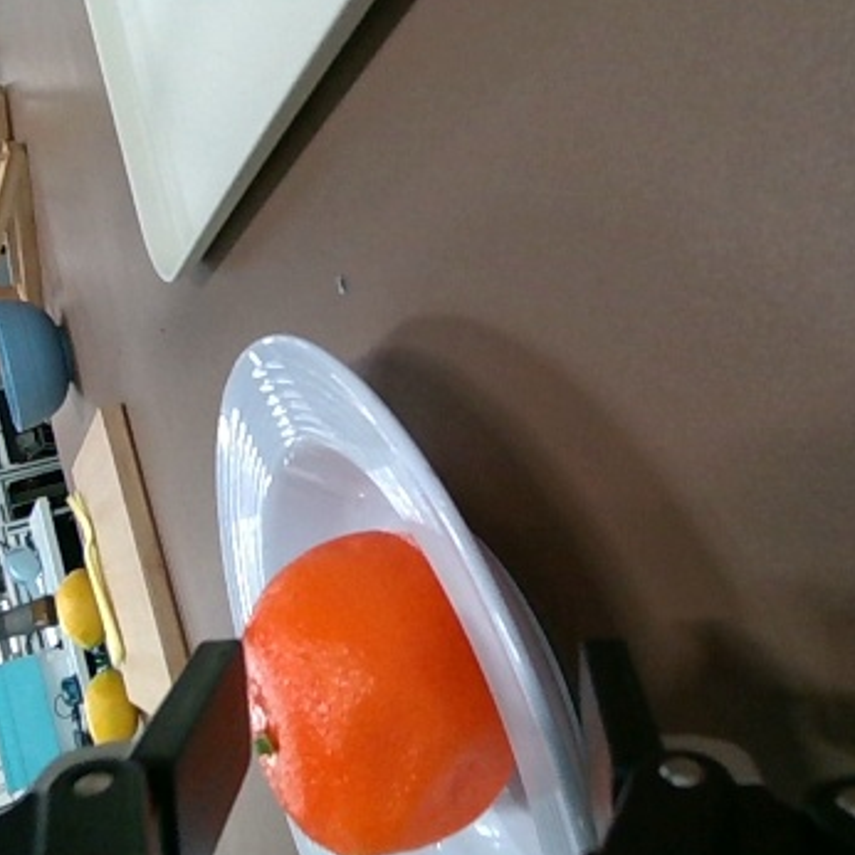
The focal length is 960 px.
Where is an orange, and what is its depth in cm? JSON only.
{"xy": [384, 754], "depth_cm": 18.7}
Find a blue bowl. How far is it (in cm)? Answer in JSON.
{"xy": [33, 347], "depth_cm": 90.4}
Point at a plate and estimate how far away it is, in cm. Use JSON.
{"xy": [302, 495], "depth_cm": 28.5}
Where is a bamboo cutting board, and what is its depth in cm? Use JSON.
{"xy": [109, 483], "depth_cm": 72.8}
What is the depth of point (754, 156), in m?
0.142
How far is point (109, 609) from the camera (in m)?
0.893
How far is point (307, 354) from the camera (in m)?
0.222
